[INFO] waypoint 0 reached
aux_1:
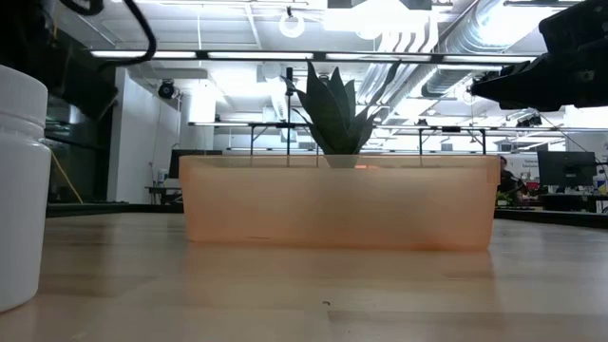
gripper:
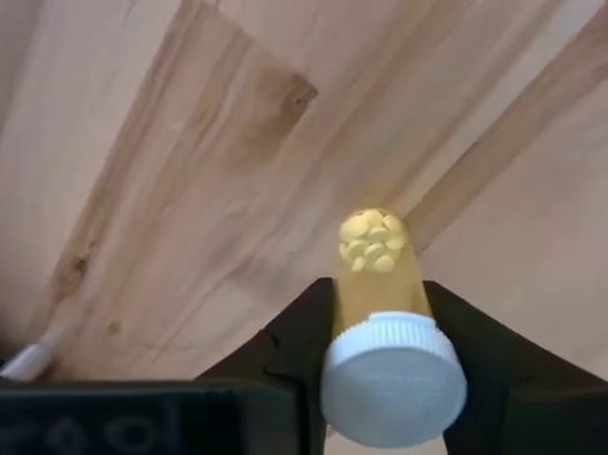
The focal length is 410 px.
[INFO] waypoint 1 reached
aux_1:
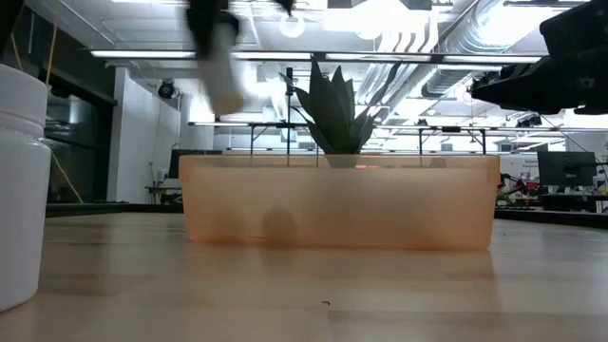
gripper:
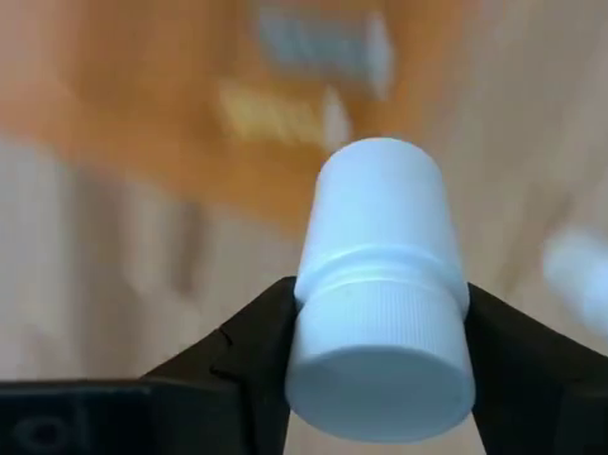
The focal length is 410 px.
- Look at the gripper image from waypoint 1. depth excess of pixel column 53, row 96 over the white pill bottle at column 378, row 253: 15 centimeters.
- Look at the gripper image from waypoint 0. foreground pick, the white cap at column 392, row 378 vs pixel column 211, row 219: The white cap at column 392, row 378.
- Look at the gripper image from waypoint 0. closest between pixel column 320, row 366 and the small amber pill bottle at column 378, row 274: Pixel column 320, row 366.
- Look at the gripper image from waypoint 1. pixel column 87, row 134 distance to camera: 24 centimeters.
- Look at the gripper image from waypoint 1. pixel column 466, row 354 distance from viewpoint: 8 centimeters.
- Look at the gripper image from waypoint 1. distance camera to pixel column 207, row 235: 26 centimeters.
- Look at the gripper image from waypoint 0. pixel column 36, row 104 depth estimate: 14 centimeters.
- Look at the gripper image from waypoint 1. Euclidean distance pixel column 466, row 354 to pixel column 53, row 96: 24 centimeters.
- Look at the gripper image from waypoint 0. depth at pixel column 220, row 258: 15 centimeters.
